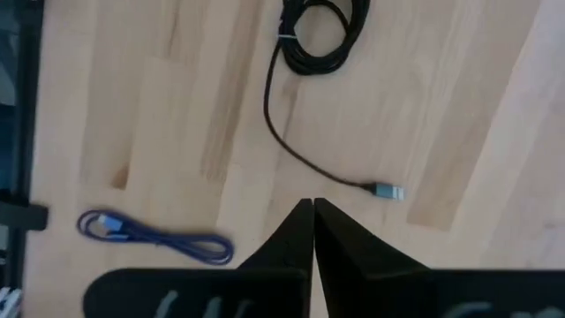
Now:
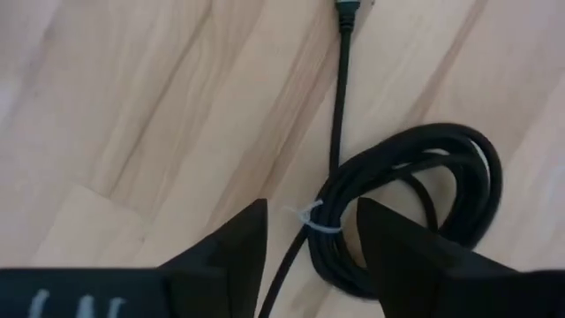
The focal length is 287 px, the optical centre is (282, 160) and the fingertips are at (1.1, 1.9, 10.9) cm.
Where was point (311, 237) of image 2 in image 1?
[282, 45]
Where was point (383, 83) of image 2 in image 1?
out of view
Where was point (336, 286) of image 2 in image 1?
[305, 75]
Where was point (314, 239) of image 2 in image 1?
[284, 47]
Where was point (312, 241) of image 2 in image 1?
[283, 48]
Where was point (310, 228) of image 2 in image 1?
[281, 38]
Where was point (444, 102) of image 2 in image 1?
out of view
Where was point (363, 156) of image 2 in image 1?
out of view
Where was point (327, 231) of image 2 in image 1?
[289, 36]
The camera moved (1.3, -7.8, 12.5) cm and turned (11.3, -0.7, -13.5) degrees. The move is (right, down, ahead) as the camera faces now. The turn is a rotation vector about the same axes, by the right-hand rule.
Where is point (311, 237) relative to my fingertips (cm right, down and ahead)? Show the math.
Match in image 1: (282, 45)
Lens distortion: small
With the camera's turn undone = (282, 45) rotated by (-11.3, 0.7, 13.5) degrees = (304, 109)
Shift in y = 109 - 237 = -128 px
Pixels from centre = 109 - 160 = -51 px
Depth = (focal length * move down - pixels from centre * move ahead) / shift = (287 * (-7.8) - (-51) * 12.5) / (-128) = (-2238.6 - (-637.5)) / (-128) = -1601.1 / (-128) = 12.5 cm
Right of the camera = (x - centre x) * depth / focal length = (311 - 282) * 12.5 / 287 = 1.3 cm
Down from the camera = (y - centre y) * depth / focal length = (237 - 160) * 12.5 / 287 = 3.4 cm
From the fingertips = (right, down, depth) - fingertips = (1.3, 3.4, 12.5) - (1.1, 1.9, 10.9) = (0.2, 1.5, 1.6) cm
If I closed now, would that point be between the fingertips? no
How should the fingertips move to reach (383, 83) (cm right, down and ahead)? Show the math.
Match in image 1: out of view, so can't triangulate
Estimated depth ~ 13.8 cm
Right of the camera = (x - centre x) * depth / focal length = (383 - 282) * 13.8 / 287 = 4.9 cm
Down from the camera = (y - centre y) * depth / focal length = (83 - 160) * 13.8 / 287 = -3.7 cm
From the fingertips = (right, down, depth) - fingertips = (4.9, -3.7, 13.8) - (1.1, 1.9, 10.9) = (3.8, -5.6, 2.9) cm
If I closed now, would that point be between the fingertips? no
